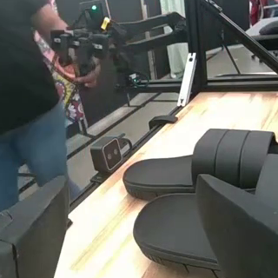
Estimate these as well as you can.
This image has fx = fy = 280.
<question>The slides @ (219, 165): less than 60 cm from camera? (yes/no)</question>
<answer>yes</answer>
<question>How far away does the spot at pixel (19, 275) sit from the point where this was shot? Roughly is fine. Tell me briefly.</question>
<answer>It's roughly 6 cm from the lens.</answer>
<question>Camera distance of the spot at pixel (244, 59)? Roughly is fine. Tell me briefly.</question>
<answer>Approximately 84 cm.</answer>
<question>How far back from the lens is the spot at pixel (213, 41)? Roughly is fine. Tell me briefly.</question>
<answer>77 cm or so.</answer>
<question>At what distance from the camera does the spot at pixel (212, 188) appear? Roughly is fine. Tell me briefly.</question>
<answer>About 10 cm.</answer>
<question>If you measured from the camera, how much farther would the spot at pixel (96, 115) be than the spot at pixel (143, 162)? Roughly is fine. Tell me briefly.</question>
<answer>It's 266 cm deeper.</answer>
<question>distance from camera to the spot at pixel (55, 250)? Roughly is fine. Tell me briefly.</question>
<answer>The spot at pixel (55, 250) sits about 8 cm away.</answer>
